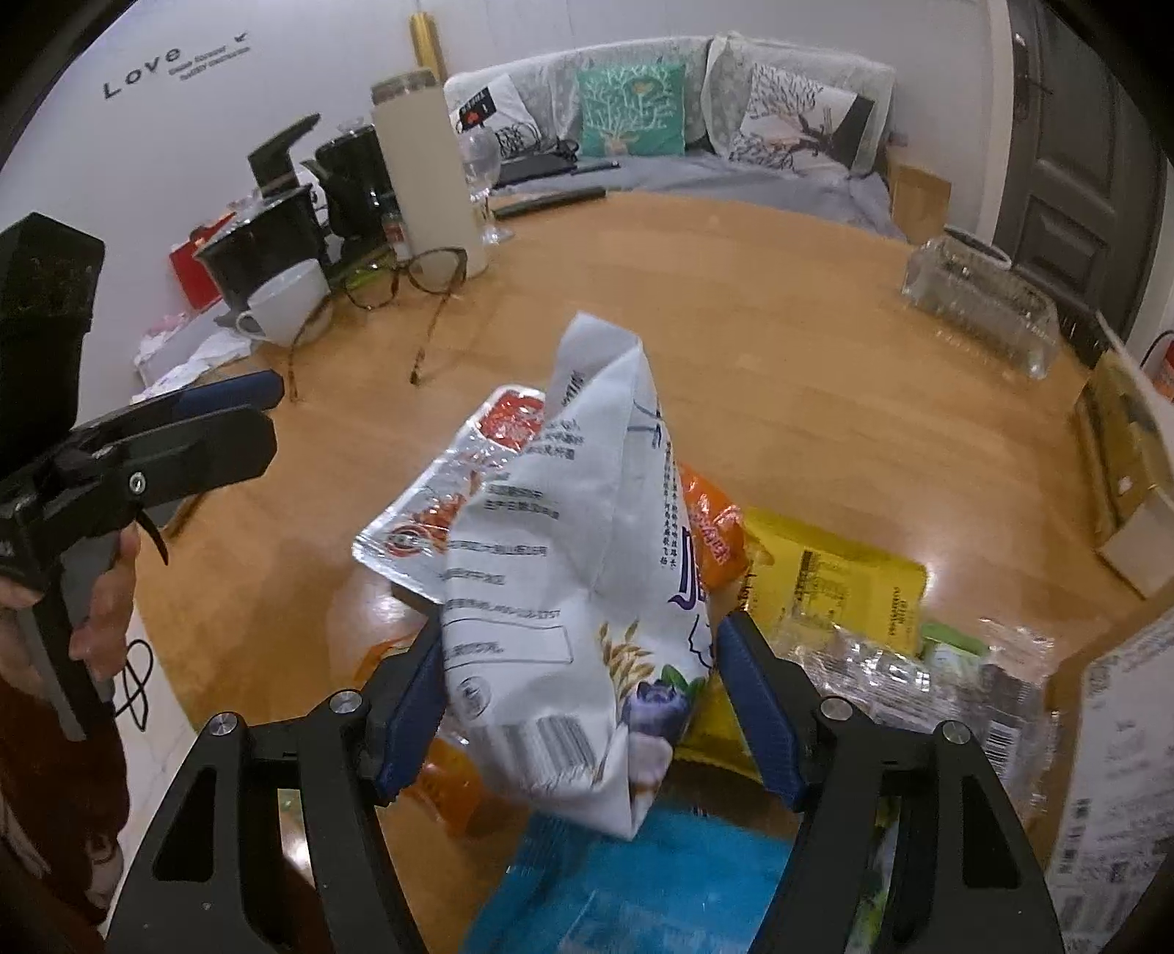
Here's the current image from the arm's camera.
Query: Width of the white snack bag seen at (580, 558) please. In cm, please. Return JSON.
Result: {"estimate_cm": 7.1}
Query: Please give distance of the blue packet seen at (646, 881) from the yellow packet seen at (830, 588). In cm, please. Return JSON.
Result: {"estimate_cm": 11.2}
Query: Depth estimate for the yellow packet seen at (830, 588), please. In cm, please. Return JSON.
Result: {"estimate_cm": 14.0}
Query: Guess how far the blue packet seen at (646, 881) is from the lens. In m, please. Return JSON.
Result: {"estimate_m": 0.075}
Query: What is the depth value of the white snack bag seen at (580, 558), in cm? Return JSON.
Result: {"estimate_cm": 10.6}
